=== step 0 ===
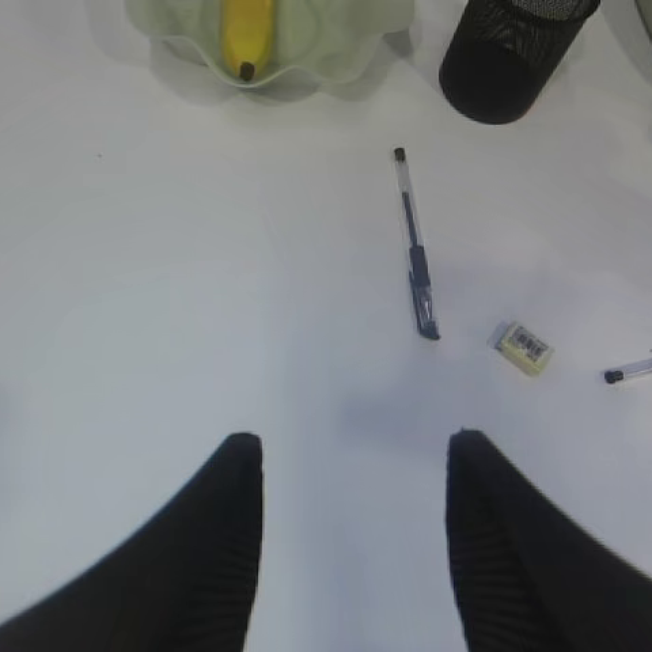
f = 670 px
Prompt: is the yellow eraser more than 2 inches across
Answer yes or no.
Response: no

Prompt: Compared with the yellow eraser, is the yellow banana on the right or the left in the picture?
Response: left

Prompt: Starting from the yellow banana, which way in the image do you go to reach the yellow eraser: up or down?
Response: down

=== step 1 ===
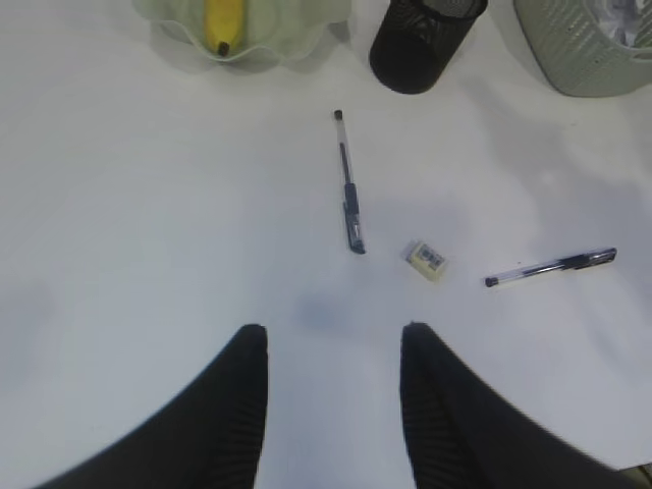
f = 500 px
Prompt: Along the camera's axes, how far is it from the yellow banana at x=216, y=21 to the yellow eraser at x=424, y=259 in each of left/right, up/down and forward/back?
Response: 7 inches right, 8 inches down, 0 inches forward

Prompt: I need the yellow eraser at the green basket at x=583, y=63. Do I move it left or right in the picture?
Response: right

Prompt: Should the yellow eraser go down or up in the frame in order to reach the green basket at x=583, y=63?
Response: up

